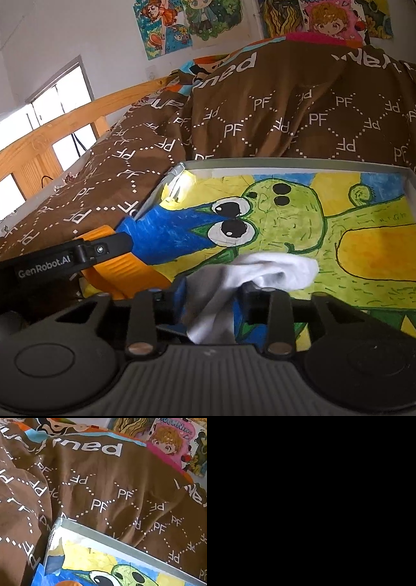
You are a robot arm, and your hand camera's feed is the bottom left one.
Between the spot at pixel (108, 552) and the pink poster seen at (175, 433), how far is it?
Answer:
835 mm.
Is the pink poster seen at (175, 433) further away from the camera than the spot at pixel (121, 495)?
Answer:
Yes.
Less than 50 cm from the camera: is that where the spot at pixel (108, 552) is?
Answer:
Yes.
